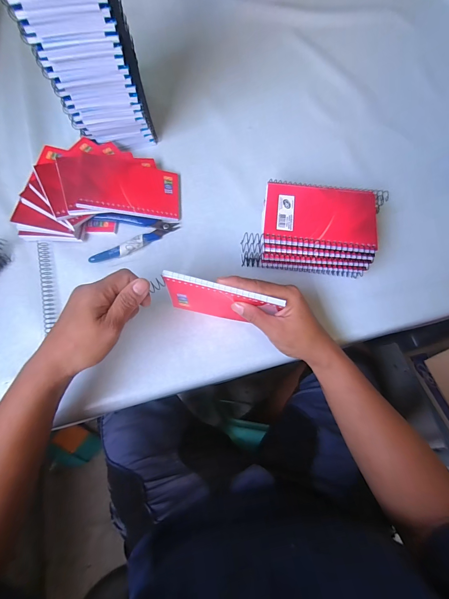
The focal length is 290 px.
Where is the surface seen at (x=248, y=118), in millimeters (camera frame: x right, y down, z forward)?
(39, -298, 472)

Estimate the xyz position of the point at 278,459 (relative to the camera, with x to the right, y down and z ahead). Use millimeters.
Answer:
(83, 248, 444)

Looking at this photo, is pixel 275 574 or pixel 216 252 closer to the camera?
pixel 275 574

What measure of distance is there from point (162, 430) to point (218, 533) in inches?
7.93

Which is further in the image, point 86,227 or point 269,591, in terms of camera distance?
point 86,227

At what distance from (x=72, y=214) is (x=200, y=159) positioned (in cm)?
21.1

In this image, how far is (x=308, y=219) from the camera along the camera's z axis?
0.339m

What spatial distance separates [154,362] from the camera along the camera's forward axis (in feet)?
1.122

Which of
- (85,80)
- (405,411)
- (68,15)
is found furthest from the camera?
(405,411)

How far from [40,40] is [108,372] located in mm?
367

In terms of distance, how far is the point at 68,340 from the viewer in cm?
25.2

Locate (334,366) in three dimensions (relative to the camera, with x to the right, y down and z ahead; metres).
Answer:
(0.119, 0.072, 0.308)

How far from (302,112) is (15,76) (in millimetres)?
478

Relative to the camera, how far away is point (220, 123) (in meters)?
0.470

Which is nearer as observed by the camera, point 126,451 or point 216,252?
point 216,252

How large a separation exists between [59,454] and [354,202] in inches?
47.11

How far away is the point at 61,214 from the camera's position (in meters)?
0.363

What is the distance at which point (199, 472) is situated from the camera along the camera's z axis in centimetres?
42.3

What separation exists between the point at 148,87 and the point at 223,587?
645mm

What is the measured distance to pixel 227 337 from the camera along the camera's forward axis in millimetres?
354

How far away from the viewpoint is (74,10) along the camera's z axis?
289mm

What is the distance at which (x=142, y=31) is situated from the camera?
55.0 centimetres

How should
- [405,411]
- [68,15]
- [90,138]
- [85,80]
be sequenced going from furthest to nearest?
[405,411], [90,138], [85,80], [68,15]
